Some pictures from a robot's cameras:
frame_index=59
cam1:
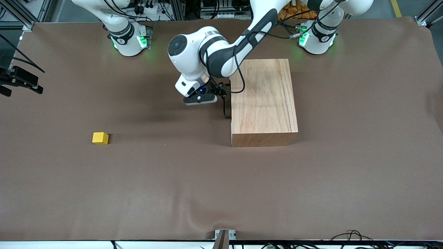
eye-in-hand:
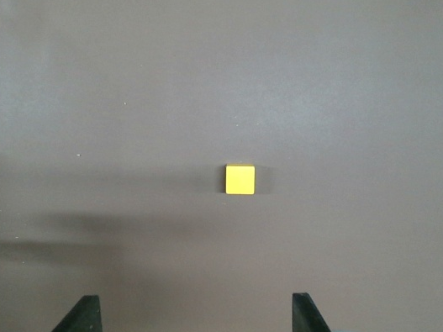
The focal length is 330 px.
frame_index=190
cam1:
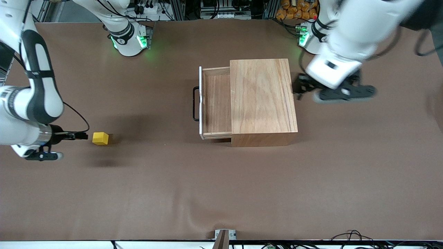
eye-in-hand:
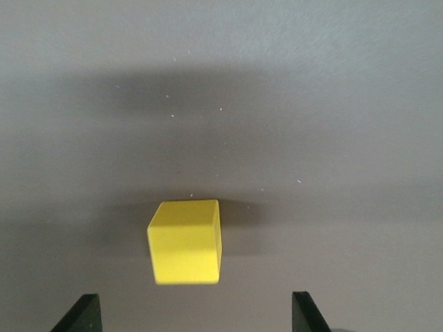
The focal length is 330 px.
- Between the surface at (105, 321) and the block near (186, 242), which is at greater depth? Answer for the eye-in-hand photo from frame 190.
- The surface at (105, 321) is deeper.
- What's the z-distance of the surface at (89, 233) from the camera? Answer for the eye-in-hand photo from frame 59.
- 25.3 in or so.
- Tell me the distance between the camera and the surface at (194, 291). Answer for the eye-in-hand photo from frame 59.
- Estimated at 25.4 in.
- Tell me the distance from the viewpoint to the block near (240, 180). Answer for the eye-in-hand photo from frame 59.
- Depth: 22.7 in.
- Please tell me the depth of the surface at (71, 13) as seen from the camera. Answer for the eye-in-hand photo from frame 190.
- About 9.7 in.
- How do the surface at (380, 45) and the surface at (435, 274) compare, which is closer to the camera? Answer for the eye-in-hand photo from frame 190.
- The closer one is the surface at (380, 45).
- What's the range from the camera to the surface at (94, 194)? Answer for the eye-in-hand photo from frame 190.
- That's 11.3 in.
